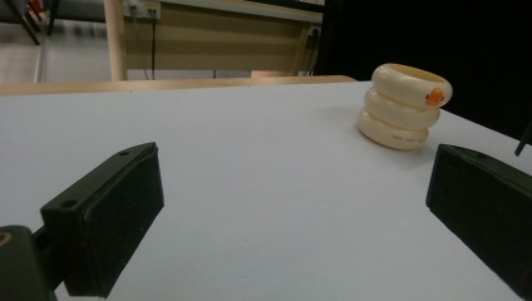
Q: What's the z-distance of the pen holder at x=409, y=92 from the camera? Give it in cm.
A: 34.0 cm
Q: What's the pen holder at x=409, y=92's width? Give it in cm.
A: 9.9 cm
